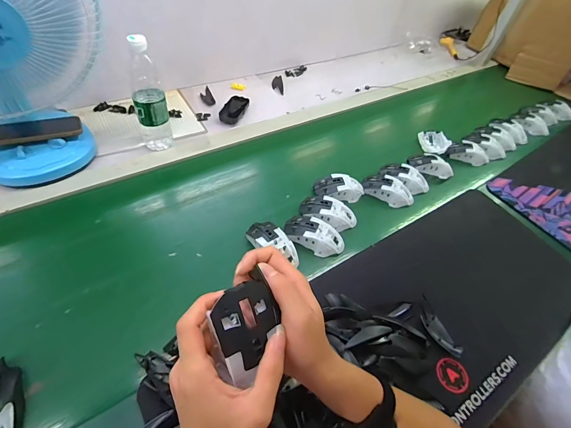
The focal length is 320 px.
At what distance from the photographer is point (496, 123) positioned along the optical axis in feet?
3.200

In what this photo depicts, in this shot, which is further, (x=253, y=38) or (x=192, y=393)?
(x=253, y=38)

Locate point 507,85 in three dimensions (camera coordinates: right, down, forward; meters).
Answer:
(0.935, -0.543, 1.366)

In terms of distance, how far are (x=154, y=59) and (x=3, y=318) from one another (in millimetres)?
817

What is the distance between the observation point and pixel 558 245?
28.07 inches

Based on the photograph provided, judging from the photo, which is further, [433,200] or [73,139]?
[433,200]

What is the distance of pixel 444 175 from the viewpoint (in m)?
0.790

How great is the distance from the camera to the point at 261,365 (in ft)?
0.819

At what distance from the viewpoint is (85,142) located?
0.663 m

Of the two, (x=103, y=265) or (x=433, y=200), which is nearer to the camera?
(x=433, y=200)

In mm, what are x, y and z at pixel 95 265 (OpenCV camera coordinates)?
(-606, 163, 1014)

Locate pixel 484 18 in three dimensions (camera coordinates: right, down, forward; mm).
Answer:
(803, -789, 1309)

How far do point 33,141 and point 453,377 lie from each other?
0.842m

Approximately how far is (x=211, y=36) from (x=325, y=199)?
1.896 feet

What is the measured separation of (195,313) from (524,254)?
0.677m

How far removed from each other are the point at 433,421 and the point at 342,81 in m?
0.989

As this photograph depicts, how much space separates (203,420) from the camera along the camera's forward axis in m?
0.224

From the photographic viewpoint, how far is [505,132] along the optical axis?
0.938m

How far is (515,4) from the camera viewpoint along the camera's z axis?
115.2 centimetres

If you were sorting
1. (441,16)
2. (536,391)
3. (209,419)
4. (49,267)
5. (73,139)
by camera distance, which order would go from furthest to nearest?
(441,16) → (49,267) → (73,139) → (536,391) → (209,419)

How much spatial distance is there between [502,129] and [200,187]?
88.3cm

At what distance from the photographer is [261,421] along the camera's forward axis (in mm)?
232

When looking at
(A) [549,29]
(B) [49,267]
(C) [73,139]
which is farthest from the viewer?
(A) [549,29]
